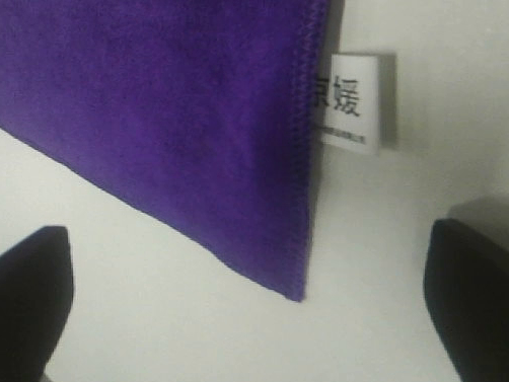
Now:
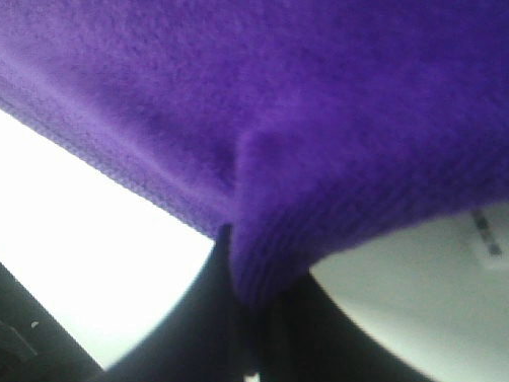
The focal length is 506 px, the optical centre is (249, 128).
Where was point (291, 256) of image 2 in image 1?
on the gripper
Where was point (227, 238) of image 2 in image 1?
on the gripper
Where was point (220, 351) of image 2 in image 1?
on the gripper
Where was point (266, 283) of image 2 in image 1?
on the gripper
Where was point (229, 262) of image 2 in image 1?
on the gripper
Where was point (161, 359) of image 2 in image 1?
on the gripper
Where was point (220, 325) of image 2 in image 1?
on the gripper
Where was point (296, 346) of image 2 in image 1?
on the gripper
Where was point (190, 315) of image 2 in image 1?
on the gripper
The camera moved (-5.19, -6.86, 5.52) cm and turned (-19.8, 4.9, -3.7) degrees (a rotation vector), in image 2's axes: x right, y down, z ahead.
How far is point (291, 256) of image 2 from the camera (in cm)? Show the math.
In image 1: it moves with the camera, so can't triangulate
Depth by eye ≈ 9.8 cm
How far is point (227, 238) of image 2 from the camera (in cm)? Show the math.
In image 1: it moves with the camera, so can't triangulate
Depth by eye ≈ 10.6 cm
